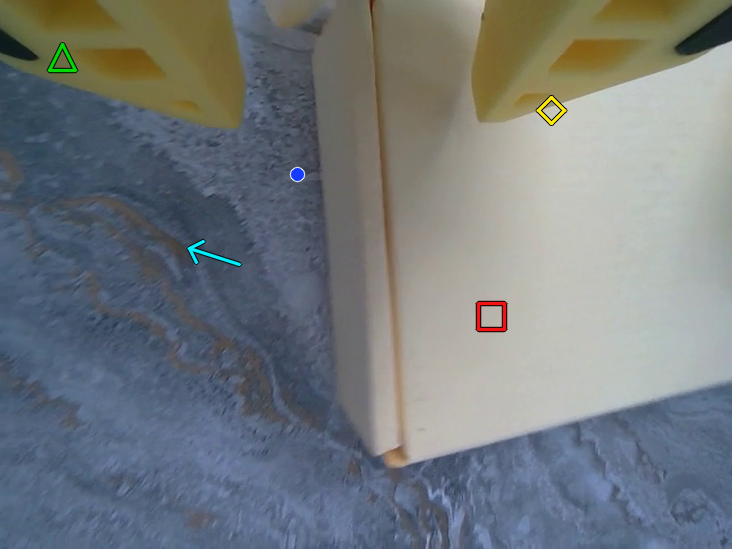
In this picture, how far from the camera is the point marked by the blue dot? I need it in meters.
0.132 metres
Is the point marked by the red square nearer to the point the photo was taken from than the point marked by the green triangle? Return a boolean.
false
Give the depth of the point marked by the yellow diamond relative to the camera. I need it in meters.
0.109 metres
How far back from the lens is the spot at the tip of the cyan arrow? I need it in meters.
0.125 metres
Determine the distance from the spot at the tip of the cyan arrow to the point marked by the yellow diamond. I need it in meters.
0.102 metres
